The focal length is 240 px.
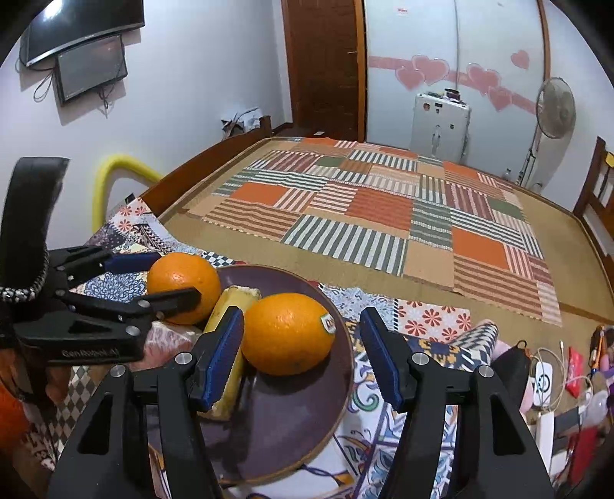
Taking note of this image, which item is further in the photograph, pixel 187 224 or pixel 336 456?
pixel 187 224

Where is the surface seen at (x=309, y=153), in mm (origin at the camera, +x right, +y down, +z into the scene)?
(43, -444, 975)

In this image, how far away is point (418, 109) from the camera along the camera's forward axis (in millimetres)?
1142

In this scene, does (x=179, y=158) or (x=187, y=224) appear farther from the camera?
(x=179, y=158)

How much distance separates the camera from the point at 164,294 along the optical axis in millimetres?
135

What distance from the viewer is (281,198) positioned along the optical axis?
71.7 centimetres

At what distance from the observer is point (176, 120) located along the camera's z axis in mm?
1220

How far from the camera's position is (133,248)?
0.317 metres

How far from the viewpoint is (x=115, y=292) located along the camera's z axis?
249 mm

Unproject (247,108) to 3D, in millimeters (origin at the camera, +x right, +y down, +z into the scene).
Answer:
(-482, -1332, 1837)

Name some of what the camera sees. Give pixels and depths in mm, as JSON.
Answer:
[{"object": "pink pomelo wedge", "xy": [165, 337], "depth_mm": 163}, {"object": "wide patchwork mat", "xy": [383, 215], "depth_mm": 620}, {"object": "yellow tube", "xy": [103, 184], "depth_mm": 875}, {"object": "dark purple plate", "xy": [345, 345], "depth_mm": 163}]

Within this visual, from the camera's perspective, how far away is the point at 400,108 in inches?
57.18

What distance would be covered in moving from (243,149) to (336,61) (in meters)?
1.712

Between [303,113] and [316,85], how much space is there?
39.1 centimetres

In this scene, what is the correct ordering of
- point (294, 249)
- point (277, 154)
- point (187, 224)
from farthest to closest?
point (277, 154)
point (187, 224)
point (294, 249)

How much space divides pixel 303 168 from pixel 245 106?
147.1 cm

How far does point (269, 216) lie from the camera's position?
0.651 metres

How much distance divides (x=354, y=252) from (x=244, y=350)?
0.418 metres
